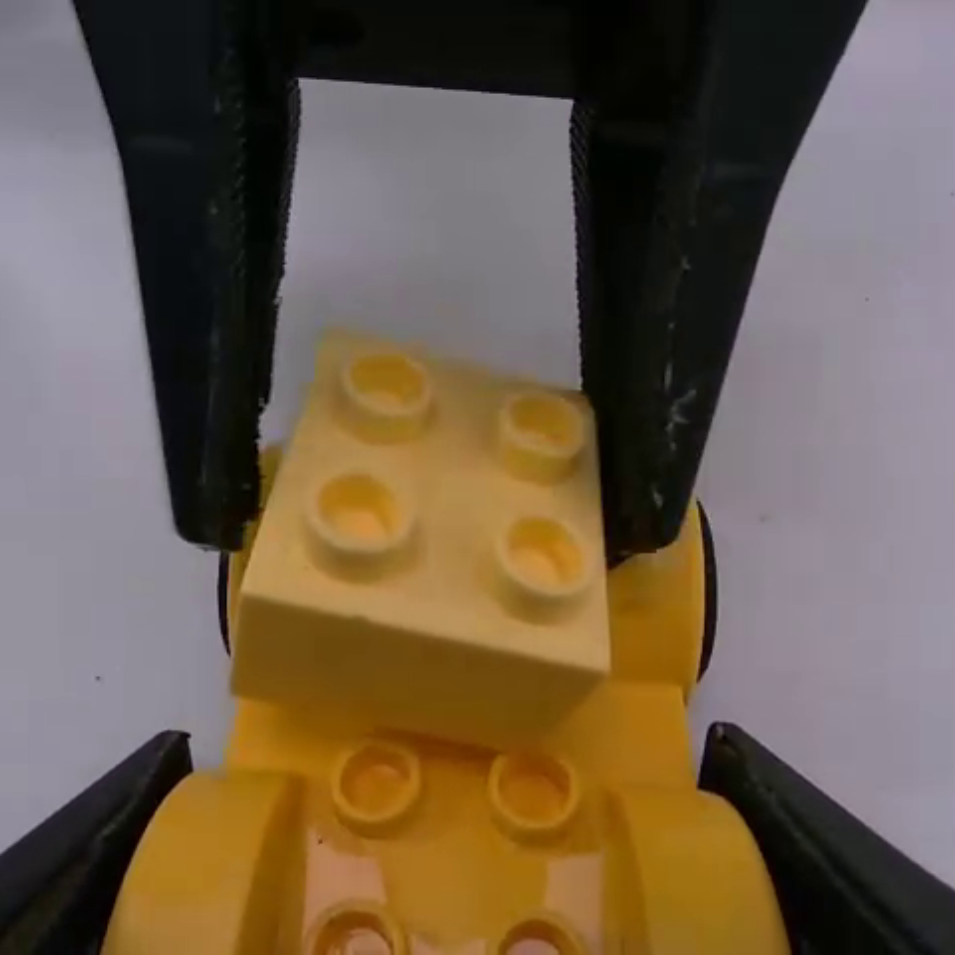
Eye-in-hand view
fingertip-to-pale-yellow block at pixel (442, 500) displacement - left: 0 cm, up: 4 cm, back: 0 cm
